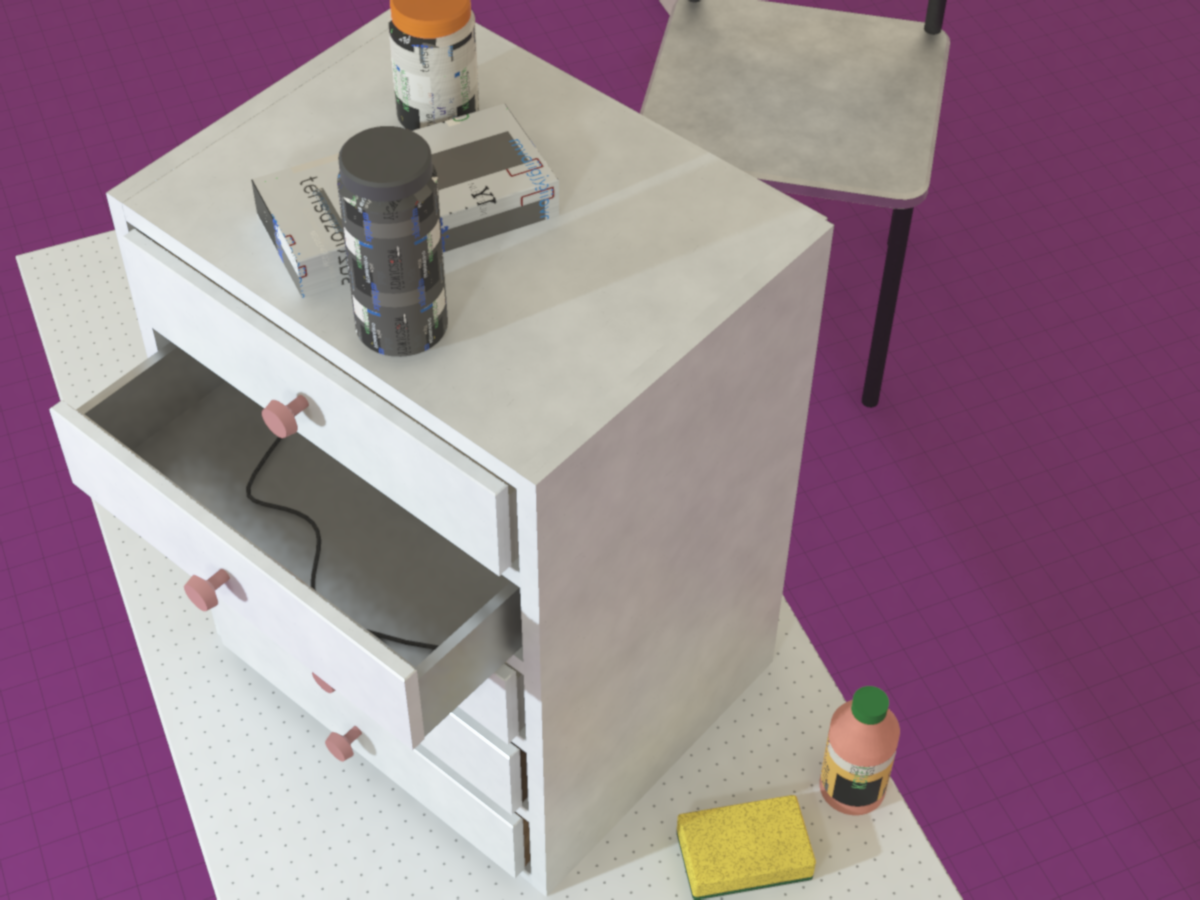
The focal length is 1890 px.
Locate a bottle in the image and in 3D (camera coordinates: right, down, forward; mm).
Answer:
(859, 753), at (217, 253, 1576)

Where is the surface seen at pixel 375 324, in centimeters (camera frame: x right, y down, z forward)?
(-14.5, -8.1, 122.3)

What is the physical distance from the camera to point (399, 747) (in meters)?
1.587

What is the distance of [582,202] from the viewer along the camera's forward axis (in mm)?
1350

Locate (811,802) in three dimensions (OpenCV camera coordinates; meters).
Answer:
(0.186, 0.309, 1.657)

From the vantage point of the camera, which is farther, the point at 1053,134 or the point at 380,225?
the point at 1053,134

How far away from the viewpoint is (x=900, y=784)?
2.610 metres

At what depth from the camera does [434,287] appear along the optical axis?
121.3 centimetres

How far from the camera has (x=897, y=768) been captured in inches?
103.39

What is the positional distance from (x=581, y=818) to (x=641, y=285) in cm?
49.8

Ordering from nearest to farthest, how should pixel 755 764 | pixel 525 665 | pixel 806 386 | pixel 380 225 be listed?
pixel 380 225 → pixel 525 665 → pixel 806 386 → pixel 755 764

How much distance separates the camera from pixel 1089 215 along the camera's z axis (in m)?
3.366

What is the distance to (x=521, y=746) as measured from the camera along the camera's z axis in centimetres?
144.1

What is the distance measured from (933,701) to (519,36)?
165.3cm

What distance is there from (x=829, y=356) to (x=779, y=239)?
5.993 feet

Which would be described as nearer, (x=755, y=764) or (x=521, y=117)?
(x=521, y=117)

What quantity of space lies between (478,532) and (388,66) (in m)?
0.411

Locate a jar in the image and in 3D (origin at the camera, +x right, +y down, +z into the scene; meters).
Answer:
(393,240), at (-0.127, -0.129, 1.163)

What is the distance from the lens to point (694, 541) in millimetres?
1441
